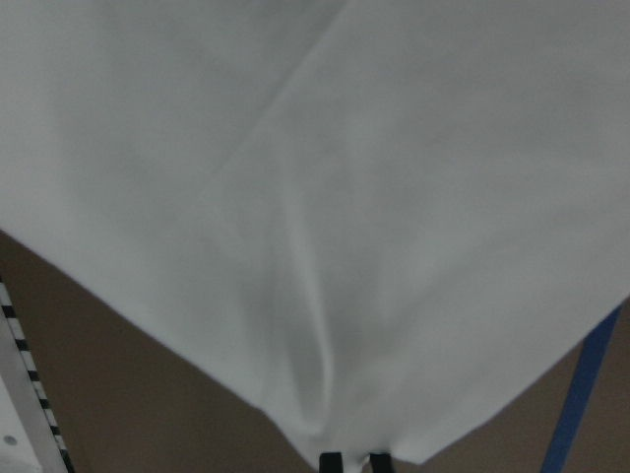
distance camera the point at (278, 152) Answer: In this image, the depth of the point at (278, 152) is roughly 6.4 inches.
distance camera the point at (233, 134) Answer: In this image, the depth of the point at (233, 134) is roughly 6.3 inches.
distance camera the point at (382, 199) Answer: In this image, the depth of the point at (382, 199) is roughly 6.6 inches.
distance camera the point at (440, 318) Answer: In this image, the depth of the point at (440, 318) is roughly 7.2 inches.
